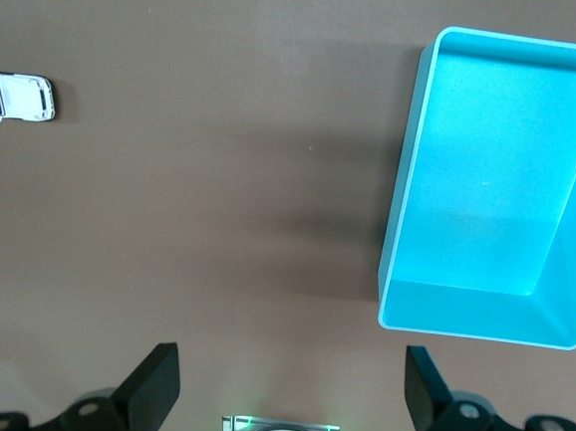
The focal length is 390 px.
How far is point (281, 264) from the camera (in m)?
0.54
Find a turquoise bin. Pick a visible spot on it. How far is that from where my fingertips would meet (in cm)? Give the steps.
Where the fingertips would meet: pixel (295, 355), depth ≈ 16.4 cm
Turquoise bin: pixel (512, 221), depth ≈ 49.9 cm
Forward = object depth - fingertip depth = 49.9 - 16.4 = 33.5 cm
Right of the fingertips ≈ 26.0 cm
Down from the fingertips ≈ -5.2 cm
Total distance = √(forward² + right² + down²) = √(33.5² + 26.0² + (-5.2)²) = 42.7 cm
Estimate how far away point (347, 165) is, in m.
0.48
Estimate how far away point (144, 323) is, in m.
0.58
